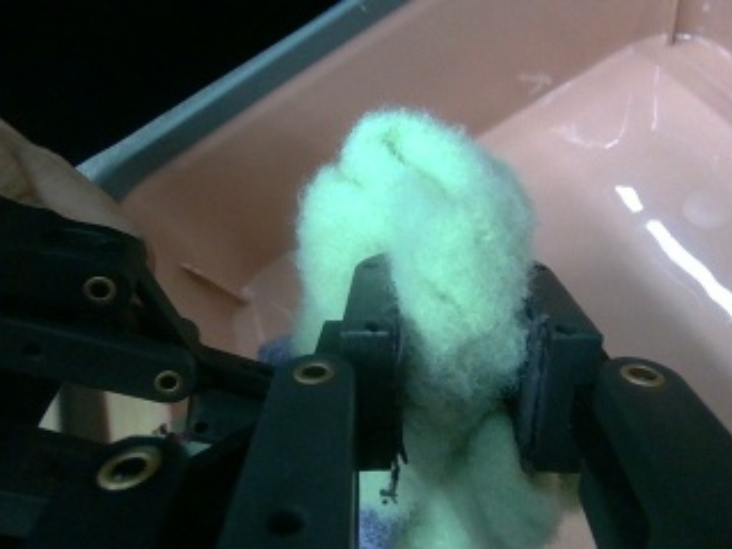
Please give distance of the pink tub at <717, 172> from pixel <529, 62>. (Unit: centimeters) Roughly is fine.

approx 9 cm

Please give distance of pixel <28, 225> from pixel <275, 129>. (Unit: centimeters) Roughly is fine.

approx 11 cm

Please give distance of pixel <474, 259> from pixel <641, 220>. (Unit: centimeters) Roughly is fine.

approx 14 cm

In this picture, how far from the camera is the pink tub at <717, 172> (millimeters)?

Depth: 177 mm.

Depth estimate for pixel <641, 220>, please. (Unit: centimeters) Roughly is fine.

About 18 cm.

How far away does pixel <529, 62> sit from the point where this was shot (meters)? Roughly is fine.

Around 0.20 m.

